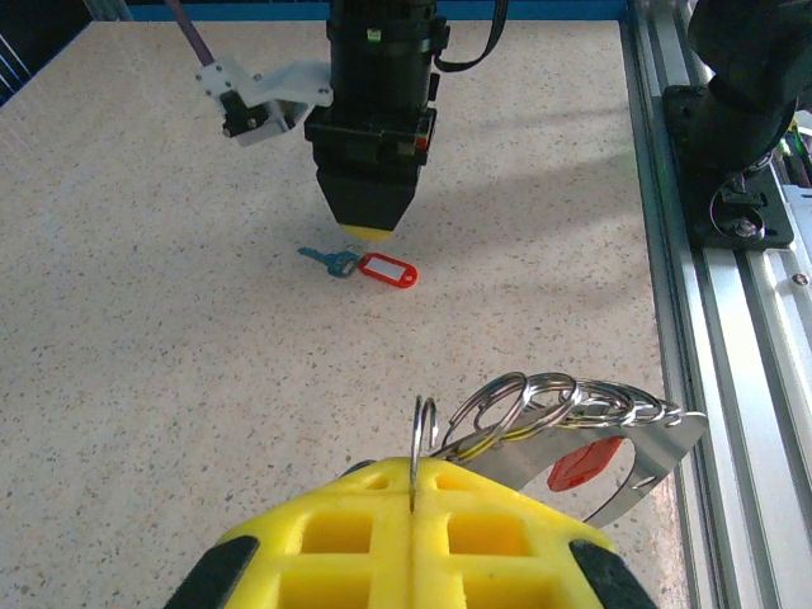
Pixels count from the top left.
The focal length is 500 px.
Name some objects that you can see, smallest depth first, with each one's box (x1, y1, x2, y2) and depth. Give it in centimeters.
- red key tag: [358, 252, 419, 288]; 37.7 cm
- blue key: [298, 247, 360, 278]; 39.0 cm

